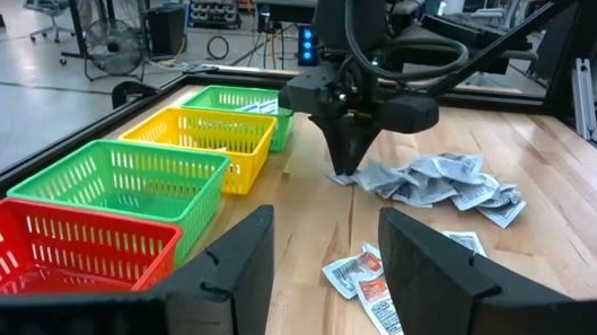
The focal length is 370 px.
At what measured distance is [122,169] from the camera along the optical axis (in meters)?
0.386

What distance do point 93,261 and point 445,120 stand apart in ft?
1.903

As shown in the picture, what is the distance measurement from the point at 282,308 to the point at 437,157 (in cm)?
32.1

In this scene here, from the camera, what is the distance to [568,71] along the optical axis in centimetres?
65.9

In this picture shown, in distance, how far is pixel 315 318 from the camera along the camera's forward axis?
0.266 metres

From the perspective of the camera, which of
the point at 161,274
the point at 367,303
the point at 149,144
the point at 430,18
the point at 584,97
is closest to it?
the point at 161,274

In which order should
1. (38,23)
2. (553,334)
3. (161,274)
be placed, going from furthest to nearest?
(38,23), (161,274), (553,334)

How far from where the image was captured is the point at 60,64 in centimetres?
376.2

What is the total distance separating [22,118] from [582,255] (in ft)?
10.324

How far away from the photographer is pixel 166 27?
11.585 ft

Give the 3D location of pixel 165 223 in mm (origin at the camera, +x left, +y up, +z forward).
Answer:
(95, -40, 260)

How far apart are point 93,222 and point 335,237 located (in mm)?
205

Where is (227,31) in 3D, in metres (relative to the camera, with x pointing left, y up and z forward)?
(0.888, 1.702, 4.499)

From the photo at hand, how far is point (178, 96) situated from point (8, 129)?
2.394 m

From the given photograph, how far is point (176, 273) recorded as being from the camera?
6.6 centimetres

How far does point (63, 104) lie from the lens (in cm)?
280.0

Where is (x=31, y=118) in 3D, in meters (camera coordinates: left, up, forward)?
(1.890, 0.343, 2.540)

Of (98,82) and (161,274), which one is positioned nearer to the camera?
(161,274)

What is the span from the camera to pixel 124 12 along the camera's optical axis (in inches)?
154.11

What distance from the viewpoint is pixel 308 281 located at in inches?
11.74

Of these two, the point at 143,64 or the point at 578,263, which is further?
the point at 143,64

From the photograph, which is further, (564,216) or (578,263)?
(564,216)

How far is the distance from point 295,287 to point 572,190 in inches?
14.96
